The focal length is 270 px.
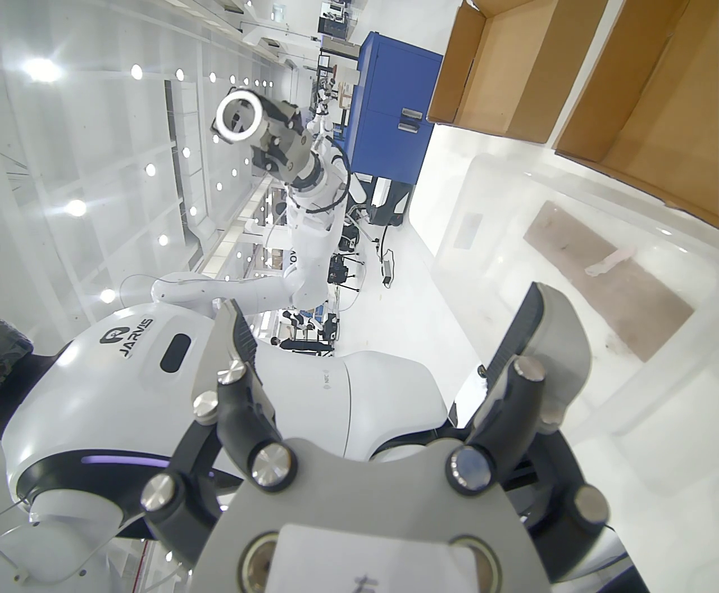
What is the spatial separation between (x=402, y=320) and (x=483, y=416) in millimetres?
2339

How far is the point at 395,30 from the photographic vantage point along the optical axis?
10.935ft

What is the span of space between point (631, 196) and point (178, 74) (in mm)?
6612

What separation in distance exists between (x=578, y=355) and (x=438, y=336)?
1.837 metres

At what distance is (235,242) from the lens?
19.251 feet

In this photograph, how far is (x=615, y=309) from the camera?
10.50 inches

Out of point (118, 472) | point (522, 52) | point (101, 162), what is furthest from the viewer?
point (101, 162)

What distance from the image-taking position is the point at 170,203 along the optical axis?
15.684 feet

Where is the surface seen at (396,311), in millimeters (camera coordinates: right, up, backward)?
(256, -296, -2533)

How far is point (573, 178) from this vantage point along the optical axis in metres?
0.326

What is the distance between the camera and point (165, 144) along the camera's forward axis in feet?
14.548

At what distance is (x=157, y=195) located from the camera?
443.2 centimetres

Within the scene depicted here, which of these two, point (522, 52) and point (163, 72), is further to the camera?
point (163, 72)

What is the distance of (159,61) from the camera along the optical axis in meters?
3.936

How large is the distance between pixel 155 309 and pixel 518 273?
552 millimetres

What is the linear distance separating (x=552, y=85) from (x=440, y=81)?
0.312 m

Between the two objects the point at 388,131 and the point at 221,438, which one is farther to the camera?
the point at 388,131

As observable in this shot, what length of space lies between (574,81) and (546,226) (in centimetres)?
18.3

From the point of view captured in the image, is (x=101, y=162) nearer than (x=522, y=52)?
No

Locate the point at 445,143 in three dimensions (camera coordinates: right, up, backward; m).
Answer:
(0.177, 0.320, -0.629)

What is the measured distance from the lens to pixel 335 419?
1.403 ft

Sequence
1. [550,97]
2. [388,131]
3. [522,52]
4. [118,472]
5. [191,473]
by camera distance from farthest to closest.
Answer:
[388,131] > [522,52] > [550,97] > [118,472] > [191,473]

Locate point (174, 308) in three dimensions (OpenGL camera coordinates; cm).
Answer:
(-32.3, -4.6, -42.5)
